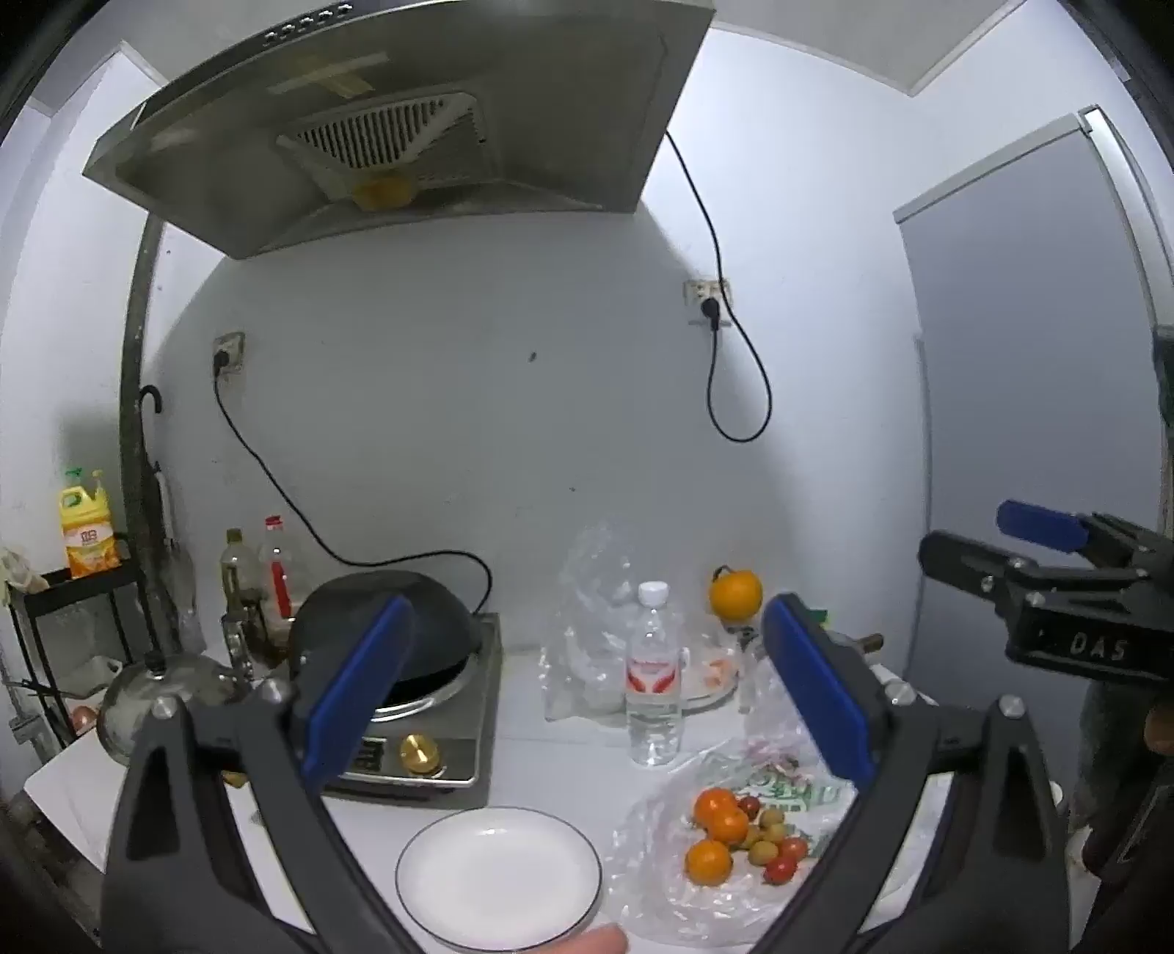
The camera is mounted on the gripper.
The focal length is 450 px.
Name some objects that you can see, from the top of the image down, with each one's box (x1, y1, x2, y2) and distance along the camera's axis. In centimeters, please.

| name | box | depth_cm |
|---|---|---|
| clear plastic bag | [539, 524, 639, 721] | 54.4 |
| clear plastic water bottle | [626, 581, 683, 766] | 44.6 |
| white plate | [682, 676, 739, 714] | 53.9 |

